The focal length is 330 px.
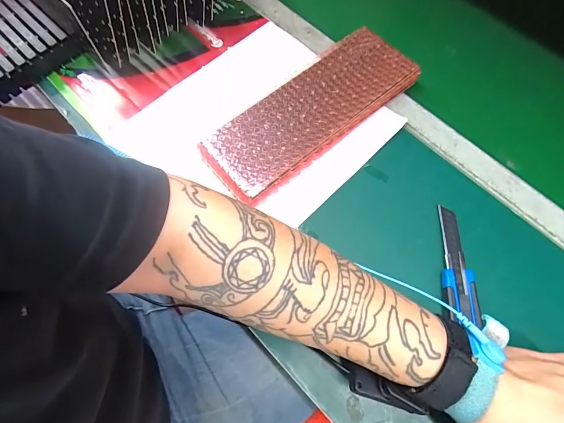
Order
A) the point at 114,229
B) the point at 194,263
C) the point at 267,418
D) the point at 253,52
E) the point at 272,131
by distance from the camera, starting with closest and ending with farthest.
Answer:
the point at 114,229, the point at 194,263, the point at 272,131, the point at 267,418, the point at 253,52

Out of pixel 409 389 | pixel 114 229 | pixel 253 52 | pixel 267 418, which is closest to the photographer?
pixel 114 229

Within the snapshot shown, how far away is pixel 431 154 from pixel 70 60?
1.652 ft

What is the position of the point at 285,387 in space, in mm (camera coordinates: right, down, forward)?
(5, 248, 468)

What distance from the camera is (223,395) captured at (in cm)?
43.3

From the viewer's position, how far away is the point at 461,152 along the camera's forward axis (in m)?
0.412

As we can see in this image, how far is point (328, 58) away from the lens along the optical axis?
44.1 cm

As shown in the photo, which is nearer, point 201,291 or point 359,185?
point 201,291

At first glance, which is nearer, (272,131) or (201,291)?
(201,291)

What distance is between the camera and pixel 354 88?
41.8 centimetres

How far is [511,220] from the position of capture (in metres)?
0.380

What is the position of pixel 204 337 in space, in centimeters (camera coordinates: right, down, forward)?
(-11.6, 18.9, 49.5)

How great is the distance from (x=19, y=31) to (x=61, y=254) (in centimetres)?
44.9

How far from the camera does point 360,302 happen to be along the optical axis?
234mm

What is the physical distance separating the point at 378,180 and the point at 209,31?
33.0cm

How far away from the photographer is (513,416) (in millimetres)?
231

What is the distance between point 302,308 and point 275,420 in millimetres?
314

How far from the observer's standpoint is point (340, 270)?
23.9 cm

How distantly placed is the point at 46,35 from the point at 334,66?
390 mm

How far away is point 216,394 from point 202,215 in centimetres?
32.4

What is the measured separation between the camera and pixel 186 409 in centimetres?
41.0

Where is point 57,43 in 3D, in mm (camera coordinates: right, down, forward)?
(-302, -226, 447)

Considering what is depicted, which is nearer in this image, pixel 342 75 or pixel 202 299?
pixel 202 299
